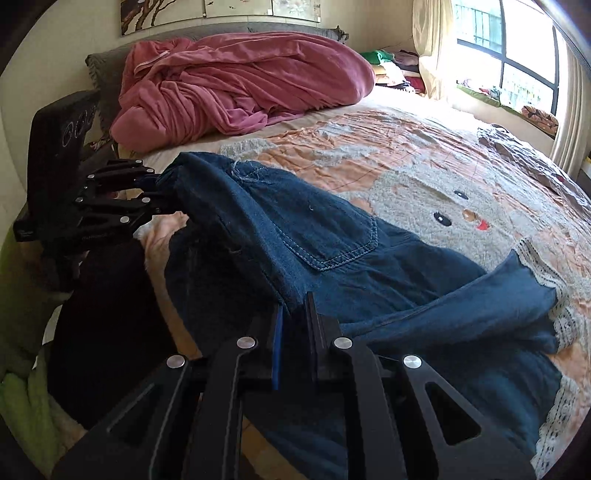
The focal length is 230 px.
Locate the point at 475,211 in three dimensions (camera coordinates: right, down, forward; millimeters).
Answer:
(298, -52, 279)

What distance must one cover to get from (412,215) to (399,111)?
812 mm

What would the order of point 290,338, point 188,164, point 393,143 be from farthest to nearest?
1. point 393,143
2. point 188,164
3. point 290,338

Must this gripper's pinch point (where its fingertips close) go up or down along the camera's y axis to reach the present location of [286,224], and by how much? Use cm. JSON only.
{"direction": "up", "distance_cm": 5.0}

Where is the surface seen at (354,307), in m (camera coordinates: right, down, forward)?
(0.037, 0.039, 0.131)

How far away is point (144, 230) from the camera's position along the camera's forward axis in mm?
279

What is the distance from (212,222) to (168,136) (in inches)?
22.25

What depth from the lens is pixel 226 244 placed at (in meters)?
0.128

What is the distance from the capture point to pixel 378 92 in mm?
1241

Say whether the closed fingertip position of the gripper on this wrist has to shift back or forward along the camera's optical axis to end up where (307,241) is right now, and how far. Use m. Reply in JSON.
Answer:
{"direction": "forward", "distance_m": 0.027}

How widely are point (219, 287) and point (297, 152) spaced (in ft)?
1.100

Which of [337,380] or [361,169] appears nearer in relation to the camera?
[337,380]

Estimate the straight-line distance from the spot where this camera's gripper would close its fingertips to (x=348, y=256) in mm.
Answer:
53

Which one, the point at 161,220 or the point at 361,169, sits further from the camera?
the point at 361,169

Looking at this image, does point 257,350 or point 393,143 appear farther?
point 393,143

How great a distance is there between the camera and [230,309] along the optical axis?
15.5 cm

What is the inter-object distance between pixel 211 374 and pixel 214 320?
0.105 meters

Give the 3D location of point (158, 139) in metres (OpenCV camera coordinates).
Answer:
(-0.380, -0.289, 0.505)

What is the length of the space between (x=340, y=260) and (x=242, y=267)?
0.221 ft

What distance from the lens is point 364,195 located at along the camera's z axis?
315mm

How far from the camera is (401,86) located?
5.077ft

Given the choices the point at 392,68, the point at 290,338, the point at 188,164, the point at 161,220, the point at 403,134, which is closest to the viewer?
the point at 290,338

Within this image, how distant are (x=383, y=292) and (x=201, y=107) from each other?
2.142 feet

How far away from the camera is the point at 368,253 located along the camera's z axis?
0.160 m

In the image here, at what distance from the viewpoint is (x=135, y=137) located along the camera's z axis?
47.0 cm

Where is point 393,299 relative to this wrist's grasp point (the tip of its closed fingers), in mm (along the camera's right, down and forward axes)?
(65, 1, 8)

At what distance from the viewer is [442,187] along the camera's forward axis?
1.081 feet
